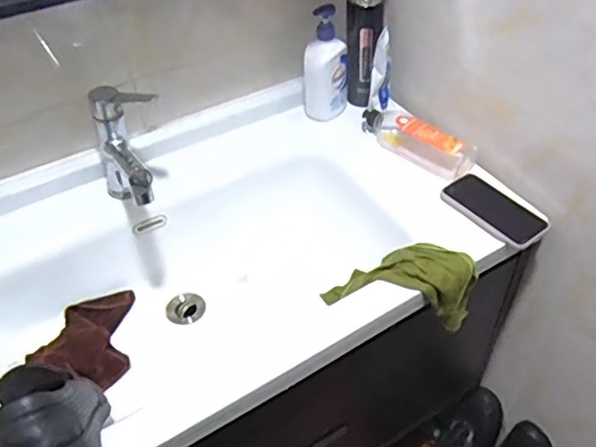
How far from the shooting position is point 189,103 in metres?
1.097

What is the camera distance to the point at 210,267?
3.369 ft

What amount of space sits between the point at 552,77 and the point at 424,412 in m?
0.729

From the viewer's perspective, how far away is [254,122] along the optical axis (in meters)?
1.128

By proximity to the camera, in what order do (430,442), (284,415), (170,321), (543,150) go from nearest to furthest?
1. (543,150)
2. (170,321)
3. (284,415)
4. (430,442)

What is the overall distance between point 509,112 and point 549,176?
0.119m

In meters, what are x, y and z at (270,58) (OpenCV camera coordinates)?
(-0.050, -0.312, 1.165)

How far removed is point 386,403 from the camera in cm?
122.6

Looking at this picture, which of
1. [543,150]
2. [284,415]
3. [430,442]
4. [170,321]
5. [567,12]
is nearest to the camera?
[567,12]

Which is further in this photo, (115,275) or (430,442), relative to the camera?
(430,442)

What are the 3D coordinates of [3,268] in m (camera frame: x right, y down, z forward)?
(-0.440, 0.068, 0.942)

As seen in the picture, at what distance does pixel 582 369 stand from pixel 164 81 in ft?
2.840

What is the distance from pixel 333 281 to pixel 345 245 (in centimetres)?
6.3

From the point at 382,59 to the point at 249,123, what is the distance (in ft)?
0.864

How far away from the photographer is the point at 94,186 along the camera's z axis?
1.028m

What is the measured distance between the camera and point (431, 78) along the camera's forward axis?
3.541ft

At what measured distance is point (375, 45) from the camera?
106.4cm

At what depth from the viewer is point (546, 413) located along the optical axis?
1.152m

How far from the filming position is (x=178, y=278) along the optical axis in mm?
1022

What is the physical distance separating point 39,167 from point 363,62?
1.876ft

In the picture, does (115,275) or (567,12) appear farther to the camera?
(115,275)

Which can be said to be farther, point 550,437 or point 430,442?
point 430,442

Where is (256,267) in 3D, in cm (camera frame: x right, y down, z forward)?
(-6.8, 7.4, 103.2)
